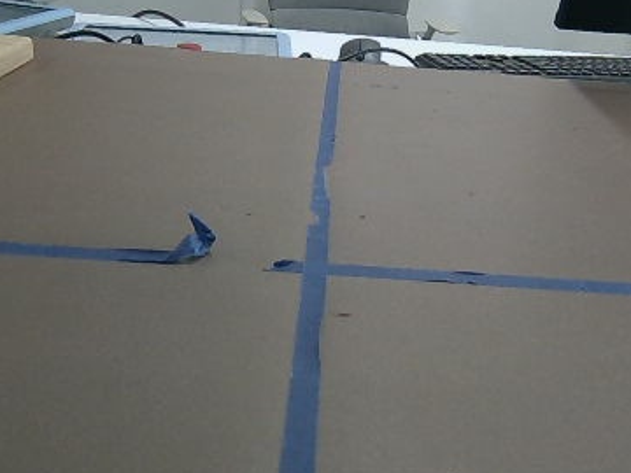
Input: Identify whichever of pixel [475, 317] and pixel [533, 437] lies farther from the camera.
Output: Pixel [475, 317].
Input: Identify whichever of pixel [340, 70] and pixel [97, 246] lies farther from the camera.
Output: Pixel [340, 70].
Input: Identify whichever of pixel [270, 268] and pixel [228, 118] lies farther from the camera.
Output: Pixel [228, 118].
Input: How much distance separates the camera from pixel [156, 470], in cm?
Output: 23.0 centimetres.
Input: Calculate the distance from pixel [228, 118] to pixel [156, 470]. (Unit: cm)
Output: 33.3 centimetres.
